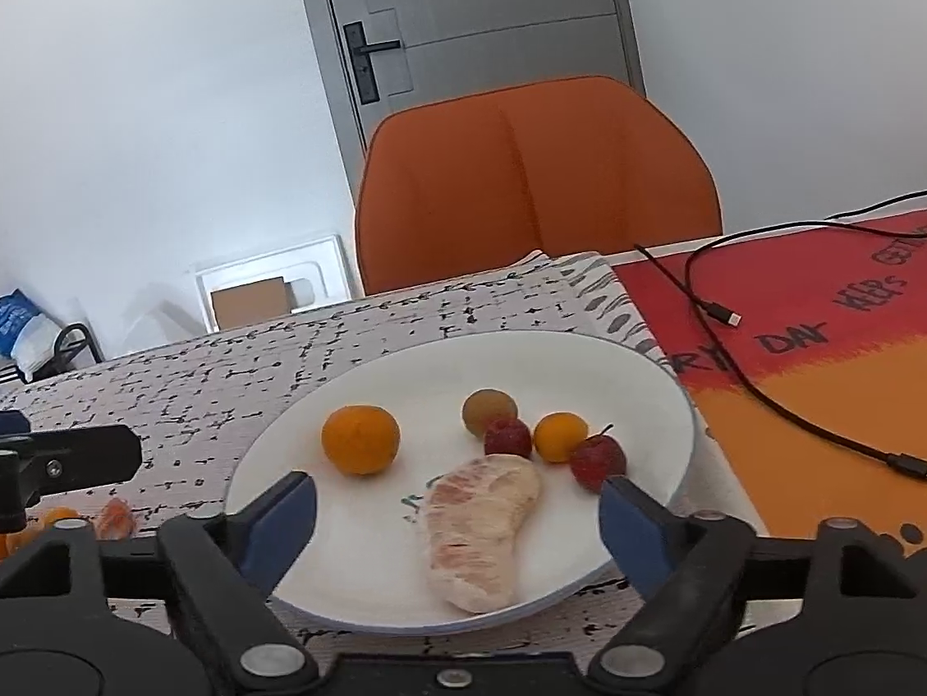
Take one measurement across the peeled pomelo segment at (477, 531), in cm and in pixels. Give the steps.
Actual span ≈ 3.8 cm
Edges: (421, 523), (518, 537)
Span in pixels = sqrt((518 - 421)^2 + (537 - 523)^2) = 98 px
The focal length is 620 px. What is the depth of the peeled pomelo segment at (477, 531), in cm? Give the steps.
Distance = focal length * actual span / span in pixels = 620 * 3.8 / 98 = 24.0 cm
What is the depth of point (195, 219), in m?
1.716
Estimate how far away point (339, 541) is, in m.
0.261
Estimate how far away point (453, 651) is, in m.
0.200
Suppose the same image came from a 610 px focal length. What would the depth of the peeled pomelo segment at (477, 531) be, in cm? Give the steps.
Distance = focal length * actual span / span in pixels = 610 * 3.8 / 98 = 23.7 cm
